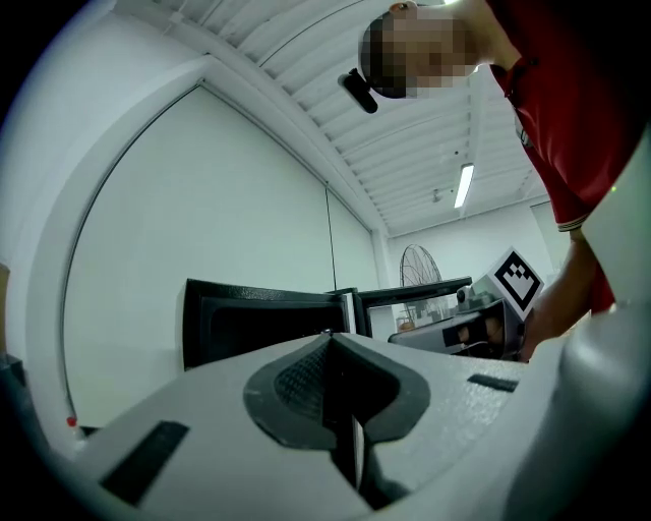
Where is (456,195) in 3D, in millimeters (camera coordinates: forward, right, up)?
(2198, 2362, 1174)

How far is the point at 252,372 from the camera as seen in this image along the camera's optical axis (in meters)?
0.057

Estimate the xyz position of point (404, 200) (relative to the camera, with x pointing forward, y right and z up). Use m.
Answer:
(2.877, 1.606, 1.226)

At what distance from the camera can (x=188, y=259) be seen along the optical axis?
1.891 ft

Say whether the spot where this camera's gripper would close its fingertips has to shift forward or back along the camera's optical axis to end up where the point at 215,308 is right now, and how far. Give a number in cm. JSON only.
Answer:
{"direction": "forward", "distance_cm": 6.7}

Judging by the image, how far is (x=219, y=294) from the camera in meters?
0.187

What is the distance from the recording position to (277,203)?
1157 mm

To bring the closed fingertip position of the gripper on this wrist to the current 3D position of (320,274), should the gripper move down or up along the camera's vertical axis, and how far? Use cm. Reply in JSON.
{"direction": "down", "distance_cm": 8.1}

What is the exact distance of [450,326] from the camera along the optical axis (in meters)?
0.129

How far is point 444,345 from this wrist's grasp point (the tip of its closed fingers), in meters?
0.122

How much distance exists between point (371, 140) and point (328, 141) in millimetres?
578

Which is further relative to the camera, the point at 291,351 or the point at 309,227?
the point at 309,227

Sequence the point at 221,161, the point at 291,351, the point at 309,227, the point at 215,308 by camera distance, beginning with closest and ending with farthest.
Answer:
the point at 291,351 < the point at 215,308 < the point at 221,161 < the point at 309,227

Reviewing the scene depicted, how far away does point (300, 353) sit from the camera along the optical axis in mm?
78

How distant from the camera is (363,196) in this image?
257.8cm

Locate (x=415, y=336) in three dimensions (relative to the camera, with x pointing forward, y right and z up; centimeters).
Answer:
(14.6, 9.8, -8.5)

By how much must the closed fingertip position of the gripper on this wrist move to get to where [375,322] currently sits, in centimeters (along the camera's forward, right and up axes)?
(29.1, 12.9, -12.0)

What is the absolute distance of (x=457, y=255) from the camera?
10.147ft

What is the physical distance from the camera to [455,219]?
3144 millimetres

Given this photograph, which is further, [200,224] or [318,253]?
[318,253]

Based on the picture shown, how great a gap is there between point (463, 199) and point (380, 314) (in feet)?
10.894

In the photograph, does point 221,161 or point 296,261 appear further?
point 296,261

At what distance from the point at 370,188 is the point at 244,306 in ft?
9.384

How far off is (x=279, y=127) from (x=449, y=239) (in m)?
4.171

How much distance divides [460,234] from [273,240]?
4.296 m

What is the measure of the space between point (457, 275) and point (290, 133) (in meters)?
4.227

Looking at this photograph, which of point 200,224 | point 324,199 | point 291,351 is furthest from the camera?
point 324,199
